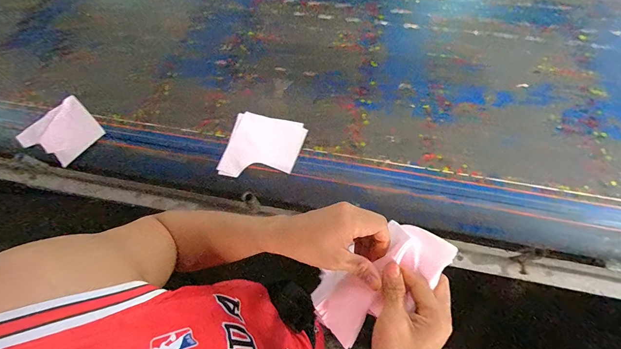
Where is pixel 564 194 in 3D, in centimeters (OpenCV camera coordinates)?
(50.5, 4.0, 58.8)

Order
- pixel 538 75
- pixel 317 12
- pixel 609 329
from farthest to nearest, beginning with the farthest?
pixel 609 329
pixel 317 12
pixel 538 75

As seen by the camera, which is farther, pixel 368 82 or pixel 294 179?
pixel 368 82

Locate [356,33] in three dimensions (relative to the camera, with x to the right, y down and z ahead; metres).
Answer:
(0.122, -0.375, 0.786)

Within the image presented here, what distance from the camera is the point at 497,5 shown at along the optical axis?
0.815 meters

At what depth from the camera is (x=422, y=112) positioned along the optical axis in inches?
26.55

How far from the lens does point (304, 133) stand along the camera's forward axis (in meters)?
0.658

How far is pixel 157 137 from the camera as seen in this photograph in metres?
0.660

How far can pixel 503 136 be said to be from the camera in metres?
0.644

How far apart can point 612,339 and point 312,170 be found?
1620mm

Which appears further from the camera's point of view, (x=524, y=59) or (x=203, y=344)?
(x=524, y=59)

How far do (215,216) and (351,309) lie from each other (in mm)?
209

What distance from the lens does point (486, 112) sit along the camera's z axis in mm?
672

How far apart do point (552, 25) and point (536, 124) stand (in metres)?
0.335

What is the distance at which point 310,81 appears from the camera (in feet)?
2.363

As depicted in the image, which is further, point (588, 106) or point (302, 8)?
point (302, 8)

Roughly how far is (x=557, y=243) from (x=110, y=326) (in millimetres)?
703

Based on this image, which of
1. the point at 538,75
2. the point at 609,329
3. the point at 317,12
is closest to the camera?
the point at 538,75

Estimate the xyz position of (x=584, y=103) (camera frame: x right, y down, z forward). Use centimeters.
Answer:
(62.5, -16.1, 67.5)

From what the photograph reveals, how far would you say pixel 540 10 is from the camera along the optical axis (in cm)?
79.8

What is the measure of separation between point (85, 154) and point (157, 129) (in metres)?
0.176

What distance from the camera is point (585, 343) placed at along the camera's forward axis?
129.2 centimetres

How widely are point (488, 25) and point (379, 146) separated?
484 millimetres
